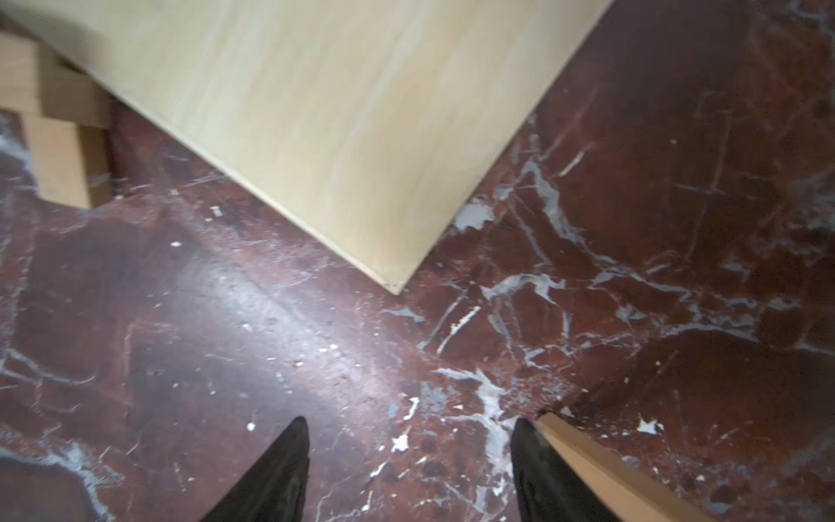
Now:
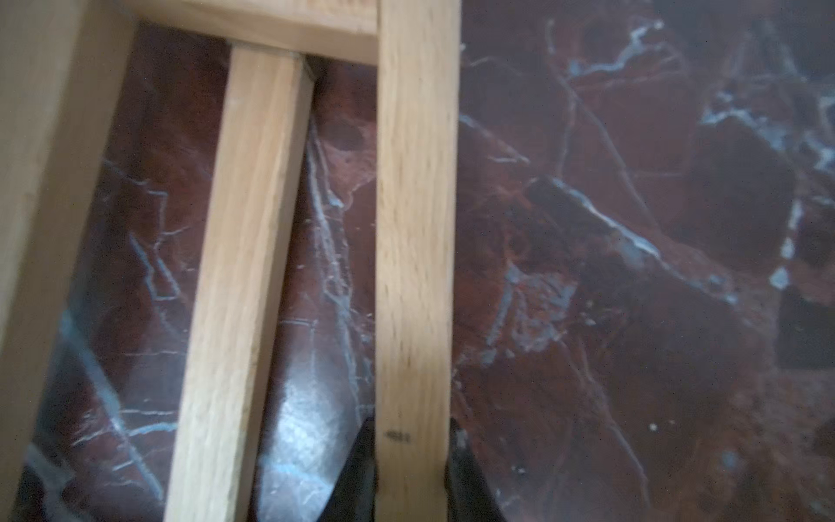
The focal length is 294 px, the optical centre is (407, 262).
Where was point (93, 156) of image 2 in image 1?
out of view
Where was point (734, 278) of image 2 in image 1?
out of view
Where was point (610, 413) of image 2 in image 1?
out of view
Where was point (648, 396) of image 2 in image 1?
out of view
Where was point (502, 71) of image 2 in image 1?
out of view
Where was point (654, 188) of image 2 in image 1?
out of view
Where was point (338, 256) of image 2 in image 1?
out of view
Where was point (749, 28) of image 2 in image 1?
out of view
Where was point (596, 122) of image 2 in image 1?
out of view
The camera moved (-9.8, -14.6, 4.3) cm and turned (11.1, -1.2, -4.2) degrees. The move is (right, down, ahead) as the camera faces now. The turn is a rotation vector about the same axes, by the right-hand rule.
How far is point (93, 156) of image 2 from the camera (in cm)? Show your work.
In image 1: out of view, so can't triangulate
Estimated depth ≈ 8.2 cm
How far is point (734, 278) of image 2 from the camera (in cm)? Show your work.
In image 1: out of view, so can't triangulate
Estimated depth ≈ 9.7 cm
